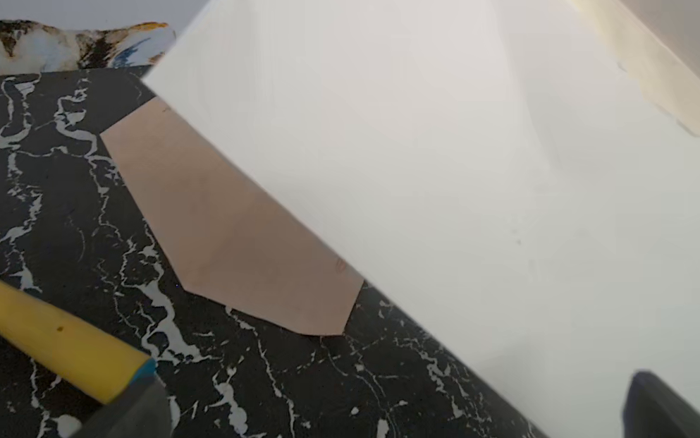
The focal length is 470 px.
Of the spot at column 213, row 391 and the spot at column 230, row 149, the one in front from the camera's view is the spot at column 230, row 149.
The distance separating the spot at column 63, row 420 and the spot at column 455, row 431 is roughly 19.7 centimetres.
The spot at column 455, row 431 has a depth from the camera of 28.3 centimetres.
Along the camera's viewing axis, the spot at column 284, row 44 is 12.0 centimetres out.
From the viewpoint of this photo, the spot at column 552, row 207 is 12.8 centimetres away.
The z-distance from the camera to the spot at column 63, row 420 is 25.9 centimetres.
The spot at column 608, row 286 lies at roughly 12.9 centimetres from the camera.
